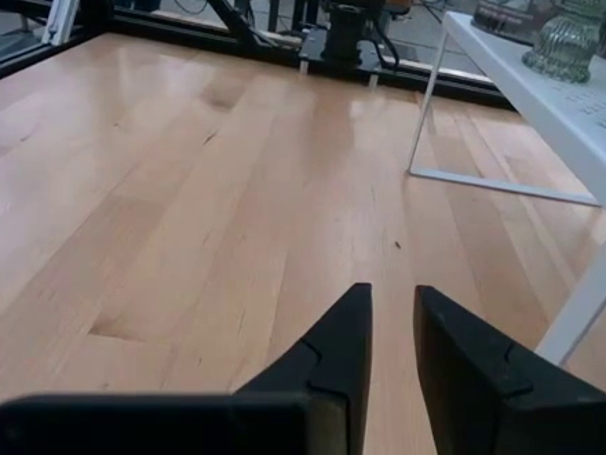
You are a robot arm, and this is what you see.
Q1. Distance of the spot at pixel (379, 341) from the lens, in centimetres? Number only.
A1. 26.7

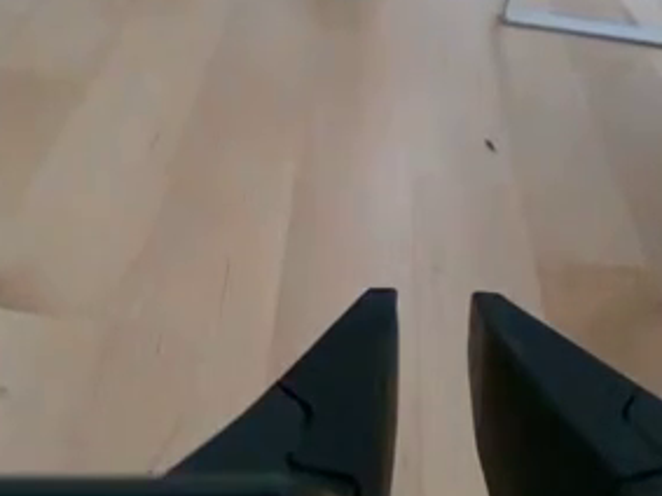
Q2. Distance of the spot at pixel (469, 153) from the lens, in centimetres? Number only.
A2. 33.1

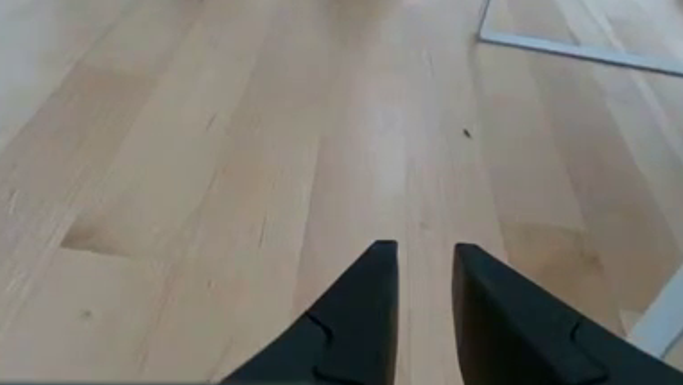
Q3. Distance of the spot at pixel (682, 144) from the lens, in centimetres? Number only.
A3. 36.4

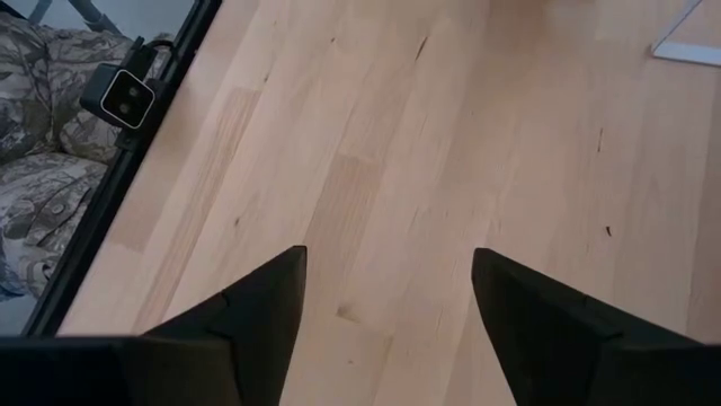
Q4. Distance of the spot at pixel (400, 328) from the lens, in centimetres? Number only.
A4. 27.9

